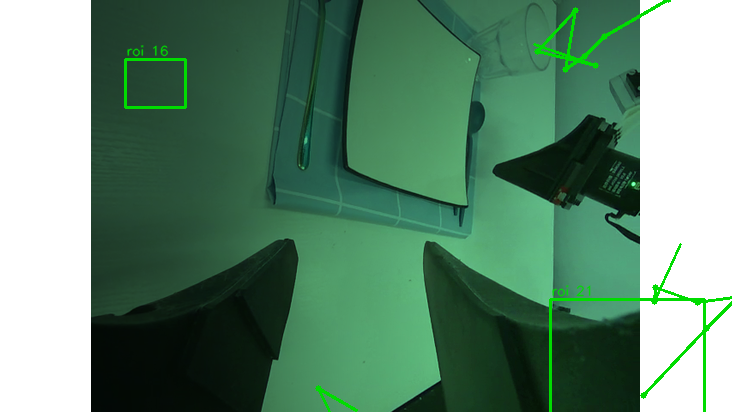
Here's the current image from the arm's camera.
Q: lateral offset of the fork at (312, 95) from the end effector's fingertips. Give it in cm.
Just about 4.7 centimetres to the left.
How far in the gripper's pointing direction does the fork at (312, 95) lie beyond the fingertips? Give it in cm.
17.6 centimetres more.
